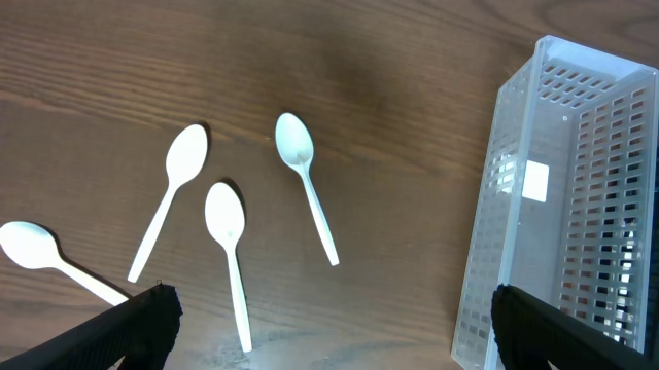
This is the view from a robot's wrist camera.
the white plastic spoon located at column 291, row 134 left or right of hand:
left
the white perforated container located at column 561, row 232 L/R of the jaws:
right
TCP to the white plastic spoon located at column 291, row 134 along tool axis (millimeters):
279
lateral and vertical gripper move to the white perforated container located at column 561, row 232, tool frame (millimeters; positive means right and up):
[264, -144]
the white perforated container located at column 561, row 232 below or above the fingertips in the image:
above
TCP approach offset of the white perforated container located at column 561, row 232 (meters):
0.25
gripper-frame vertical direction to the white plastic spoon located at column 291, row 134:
down
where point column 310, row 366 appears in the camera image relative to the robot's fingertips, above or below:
below
